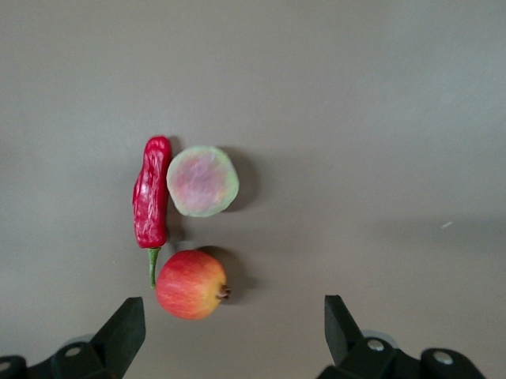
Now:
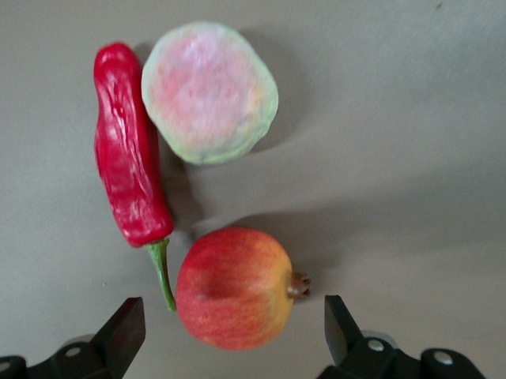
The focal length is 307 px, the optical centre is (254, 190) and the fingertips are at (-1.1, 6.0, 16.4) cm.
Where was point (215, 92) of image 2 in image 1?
[201, 189]
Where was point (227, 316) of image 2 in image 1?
[180, 298]
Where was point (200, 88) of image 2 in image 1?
[194, 185]
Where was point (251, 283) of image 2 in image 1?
[197, 284]
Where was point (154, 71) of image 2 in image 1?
[175, 171]
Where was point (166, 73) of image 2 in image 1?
[180, 174]
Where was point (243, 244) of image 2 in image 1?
[199, 262]
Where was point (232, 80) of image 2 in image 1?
[210, 185]
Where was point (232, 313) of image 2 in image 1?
[182, 297]
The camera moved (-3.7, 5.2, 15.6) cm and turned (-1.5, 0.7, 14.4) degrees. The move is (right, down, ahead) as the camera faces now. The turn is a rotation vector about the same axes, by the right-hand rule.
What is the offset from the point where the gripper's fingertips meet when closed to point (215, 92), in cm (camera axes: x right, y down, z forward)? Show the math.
Same point in image 1: (201, 189)
Lens distortion: small
Corrected for the turn = (201, 189) rotated by (1.5, -0.7, -14.4) degrees = (198, 195)
Parallax in y = 195 − 92 = 103 px
Pixels from centre = 195 − 190 = 5 px
Depth = (focal length × move down − pixels from centre × move ahead) / parallax = (307 × 5.2 − 5 × 15.6) / 103 = (1596.4 − 78) / 103 = 1518.4 / 103 = 14.7 cm
Right of the camera = (x − centre x) × depth / focal length = (215 − 254) × 14.7 / 307 = -1.9 cm
Down from the camera = (y − centre y) × depth / focal length = (92 − 190) × 14.7 / 307 = -4.7 cm
Offset = (right, down, depth) − fingertips = (-1.9, -4.7, 14.7) − (-1.1, 6.0, 16.4) = (-0.8, -10.7, -1.7) cm
Between the fingers? no
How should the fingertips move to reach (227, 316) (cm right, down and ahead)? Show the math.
Same point in image 1: (180, 298)
Lens distortion: small
Corrected for the turn = (180, 298) rotated by (1.5, -0.7, -14.4) degrees = (205, 305)
Parallax in x = 205 − 227 = -22 px
Pixels from centre = 205 − 254 = -49 px
Depth = (focal length × move right − pixels from centre × move ahead) / parallax = (307 × (-3.7) − (-49) × 15.6) / (-22) = (-1135.9 − (-764.4)) / (-22) = -371.5 / (-22) = 16.9 cm
Right of the camera = (x − centre x) × depth / focal length = (227 − 254) × 16.9 / 307 = -1.5 cm
Down from the camera = (y − centre y) × depth / focal length = (316 − 190) × 16.9 / 307 = 6.9 cm
Offset = (right, down, depth) − fingertips = (-1.5, 6.9, 16.9) − (-1.1, 6.0, 16.4) = (-0.4, 0.9, 0.5) cm
Between the fingers? maybe
